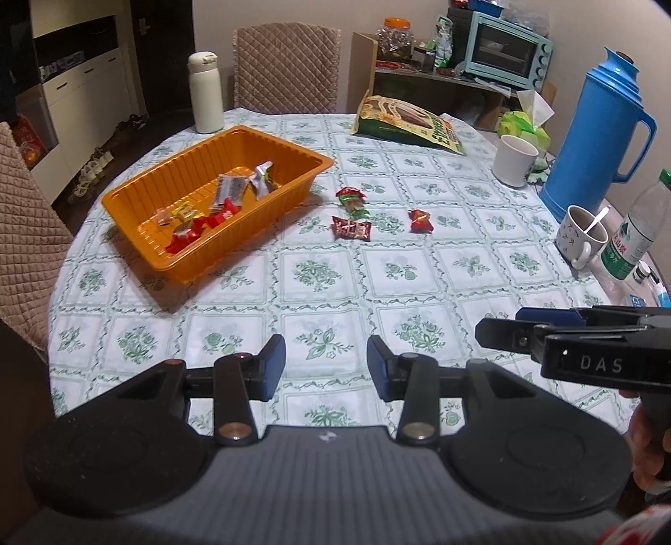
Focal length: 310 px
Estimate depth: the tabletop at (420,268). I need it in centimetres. 37.5 cm
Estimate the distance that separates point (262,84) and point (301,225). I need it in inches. 39.5 in
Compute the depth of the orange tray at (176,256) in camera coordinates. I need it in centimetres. 28.2 cm
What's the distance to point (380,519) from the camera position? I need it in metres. 0.037 m
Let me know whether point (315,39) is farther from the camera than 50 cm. Yep
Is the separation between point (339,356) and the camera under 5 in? Nope
